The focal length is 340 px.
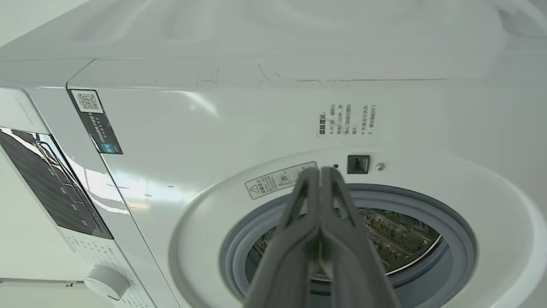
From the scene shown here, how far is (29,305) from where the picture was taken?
4.376 feet

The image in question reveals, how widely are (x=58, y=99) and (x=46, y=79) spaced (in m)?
0.019

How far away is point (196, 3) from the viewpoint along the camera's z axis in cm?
47.0

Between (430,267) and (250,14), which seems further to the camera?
(430,267)

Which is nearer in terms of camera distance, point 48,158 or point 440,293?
point 48,158

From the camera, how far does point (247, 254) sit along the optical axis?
0.439m

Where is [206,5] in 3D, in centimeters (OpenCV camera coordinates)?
(-8.7, -19.5, 45.8)

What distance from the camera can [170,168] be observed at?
0.337 m

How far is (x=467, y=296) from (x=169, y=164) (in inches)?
18.25

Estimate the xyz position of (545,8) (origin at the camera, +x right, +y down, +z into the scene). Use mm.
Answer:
(359, -194, 400)

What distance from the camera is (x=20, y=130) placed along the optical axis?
13.27 inches

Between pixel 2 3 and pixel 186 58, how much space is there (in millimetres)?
747

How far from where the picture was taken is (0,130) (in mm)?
334

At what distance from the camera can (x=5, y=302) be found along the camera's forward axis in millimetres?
1351

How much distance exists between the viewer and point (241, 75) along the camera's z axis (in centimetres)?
28.3

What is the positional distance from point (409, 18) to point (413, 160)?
176 millimetres

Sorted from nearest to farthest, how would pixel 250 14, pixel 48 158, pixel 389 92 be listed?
1. pixel 389 92
2. pixel 48 158
3. pixel 250 14

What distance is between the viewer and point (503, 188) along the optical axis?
33.0 cm

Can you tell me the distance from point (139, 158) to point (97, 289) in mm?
252

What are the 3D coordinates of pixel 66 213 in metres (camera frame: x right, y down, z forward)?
(-0.235, 0.068, 0.413)

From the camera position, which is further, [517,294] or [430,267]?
[430,267]

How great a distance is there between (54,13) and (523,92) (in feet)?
2.991

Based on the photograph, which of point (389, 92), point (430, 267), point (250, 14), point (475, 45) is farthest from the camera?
point (430, 267)
